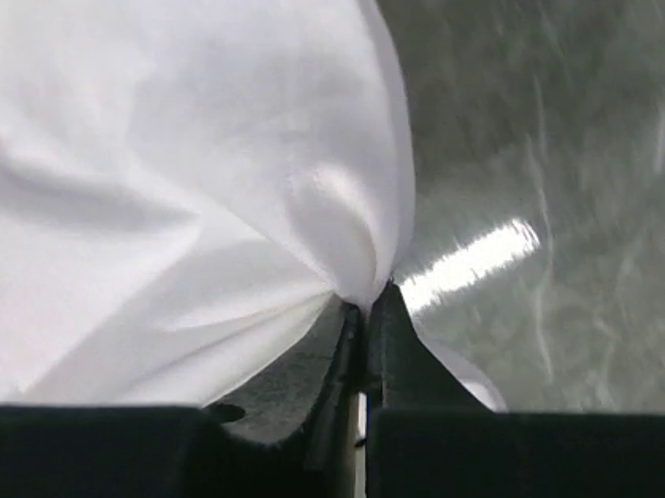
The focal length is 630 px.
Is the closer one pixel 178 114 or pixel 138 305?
pixel 178 114

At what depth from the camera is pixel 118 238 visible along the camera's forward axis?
270mm

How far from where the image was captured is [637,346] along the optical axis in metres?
0.251

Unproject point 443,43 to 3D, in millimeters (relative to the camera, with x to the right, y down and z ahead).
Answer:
(43, -80, 236)

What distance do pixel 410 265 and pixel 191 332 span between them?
0.097 meters

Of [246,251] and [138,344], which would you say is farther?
[138,344]

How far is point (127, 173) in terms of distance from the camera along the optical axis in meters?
0.259

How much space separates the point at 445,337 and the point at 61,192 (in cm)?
18.2

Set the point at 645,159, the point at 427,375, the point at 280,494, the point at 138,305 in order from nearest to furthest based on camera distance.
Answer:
1. the point at 280,494
2. the point at 427,375
3. the point at 645,159
4. the point at 138,305

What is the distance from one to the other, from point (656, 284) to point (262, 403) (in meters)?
0.211

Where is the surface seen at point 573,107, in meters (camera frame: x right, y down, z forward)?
(0.091, -0.054, 0.226)

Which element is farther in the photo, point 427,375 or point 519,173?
point 519,173

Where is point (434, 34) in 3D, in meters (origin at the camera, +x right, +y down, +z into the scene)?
(0.039, -0.083, 0.235)

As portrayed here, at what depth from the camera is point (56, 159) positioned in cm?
28.3

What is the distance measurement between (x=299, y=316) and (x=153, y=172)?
81 mm

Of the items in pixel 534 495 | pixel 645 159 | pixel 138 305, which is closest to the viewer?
pixel 534 495

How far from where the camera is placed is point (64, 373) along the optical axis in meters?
0.308

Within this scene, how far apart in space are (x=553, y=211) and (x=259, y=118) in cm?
12.1

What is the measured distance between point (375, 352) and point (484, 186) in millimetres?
164

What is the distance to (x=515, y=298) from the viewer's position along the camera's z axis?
0.866 feet

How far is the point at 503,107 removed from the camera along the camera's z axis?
0.236 m

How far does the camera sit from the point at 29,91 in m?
0.283

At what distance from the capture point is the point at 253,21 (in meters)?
0.212
